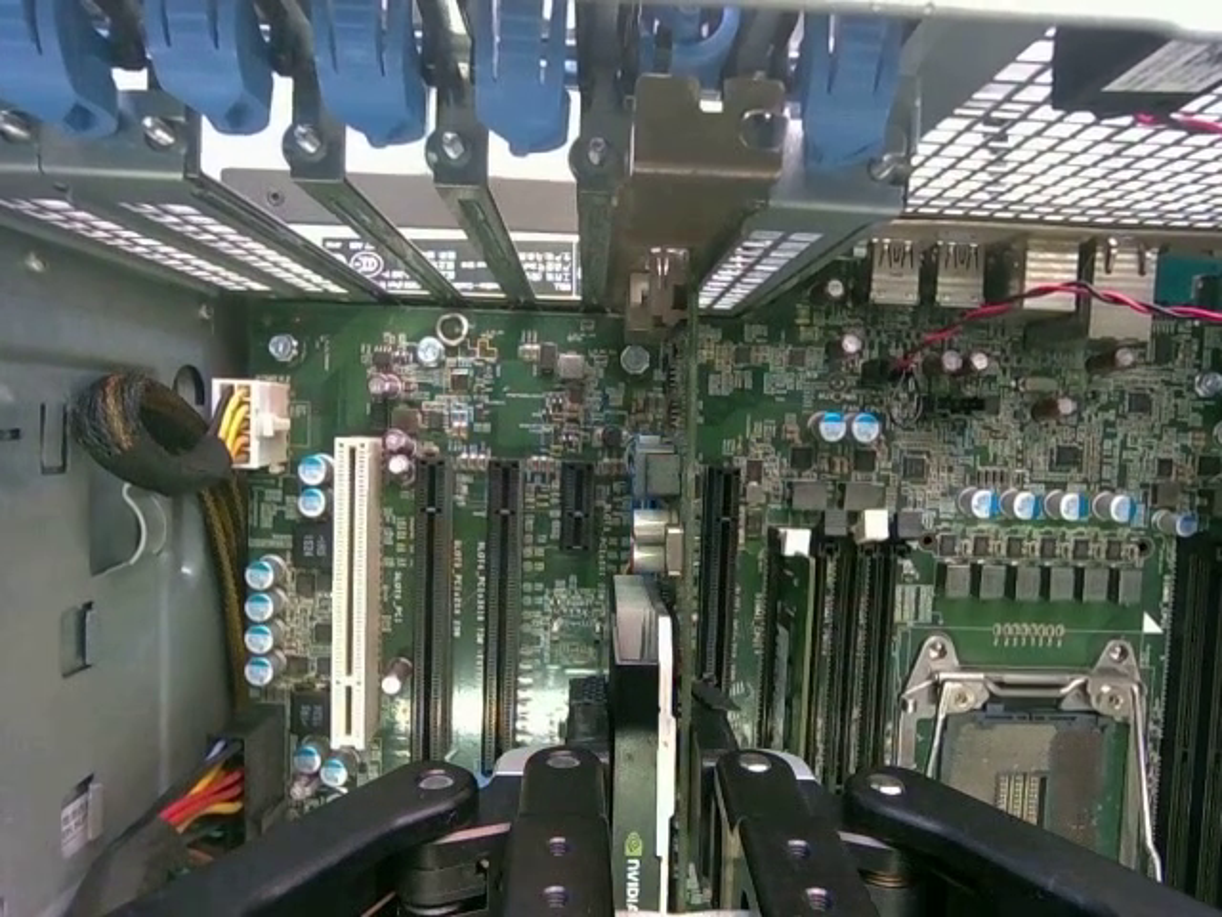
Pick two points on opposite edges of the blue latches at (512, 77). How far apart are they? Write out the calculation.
Real span ~ 1.1 cm
Edge pixels: (475, 79), (564, 75)
Span in the image = sqrt((564 - 475)**2 + (79 - 75)**2) = 89 px
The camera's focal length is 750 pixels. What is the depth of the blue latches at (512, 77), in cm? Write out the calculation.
Depth = focal length * real span / span in the image = 750 * 1.1 / 89 = 9.3 cm
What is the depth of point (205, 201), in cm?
11.8
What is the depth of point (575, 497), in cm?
21.6
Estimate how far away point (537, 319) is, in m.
0.216
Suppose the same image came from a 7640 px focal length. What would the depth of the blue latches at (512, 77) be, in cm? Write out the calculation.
Depth = focal length * real span / span in the image = 7640 * 1.1 / 89 = 94.4 cm
